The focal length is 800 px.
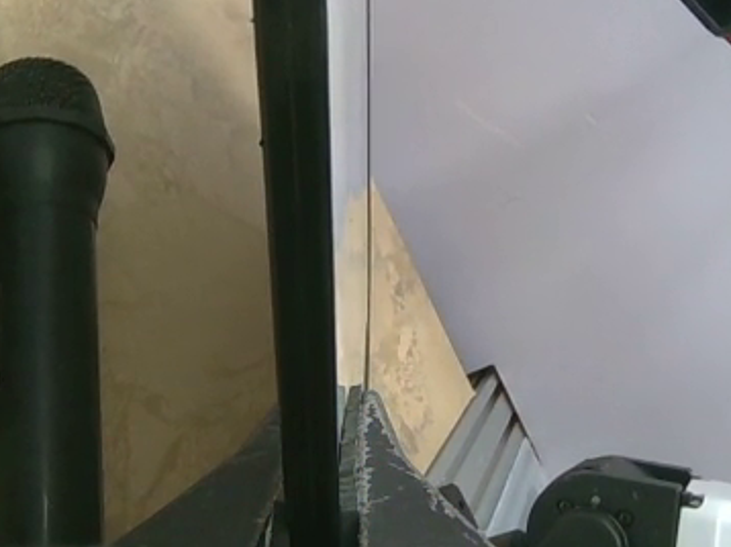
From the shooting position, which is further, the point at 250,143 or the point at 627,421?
the point at 627,421

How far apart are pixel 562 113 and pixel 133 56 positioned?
1.158 feet

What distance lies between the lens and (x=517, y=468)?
2.155ft

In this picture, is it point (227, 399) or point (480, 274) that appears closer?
point (227, 399)

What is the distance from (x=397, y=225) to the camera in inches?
27.45

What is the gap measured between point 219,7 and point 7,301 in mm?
325

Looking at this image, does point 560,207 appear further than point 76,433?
Yes

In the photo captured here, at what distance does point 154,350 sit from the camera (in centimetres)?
33.8

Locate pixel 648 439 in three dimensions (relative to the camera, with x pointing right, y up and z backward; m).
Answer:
(0.241, -0.142, -0.671)

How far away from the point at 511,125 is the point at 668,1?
14.8 centimetres

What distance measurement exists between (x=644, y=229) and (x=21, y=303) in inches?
19.89

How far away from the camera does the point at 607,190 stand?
2.080 feet

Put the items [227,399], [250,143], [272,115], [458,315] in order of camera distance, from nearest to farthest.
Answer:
[272,115] → [227,399] → [250,143] → [458,315]

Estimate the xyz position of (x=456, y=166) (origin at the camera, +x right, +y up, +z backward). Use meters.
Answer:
(0.076, 0.090, -0.670)

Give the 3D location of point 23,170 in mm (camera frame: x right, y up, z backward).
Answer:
(-114, 34, -266)

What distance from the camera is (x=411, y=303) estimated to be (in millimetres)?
621

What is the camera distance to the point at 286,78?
68 mm

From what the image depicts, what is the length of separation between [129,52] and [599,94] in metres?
0.369

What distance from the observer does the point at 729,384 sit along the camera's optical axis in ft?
2.093

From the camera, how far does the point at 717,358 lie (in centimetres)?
63.6

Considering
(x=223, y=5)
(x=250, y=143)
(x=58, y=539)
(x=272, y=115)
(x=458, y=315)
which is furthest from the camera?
(x=458, y=315)

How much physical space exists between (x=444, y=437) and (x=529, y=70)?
0.971 ft

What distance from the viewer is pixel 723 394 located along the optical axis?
2.106ft
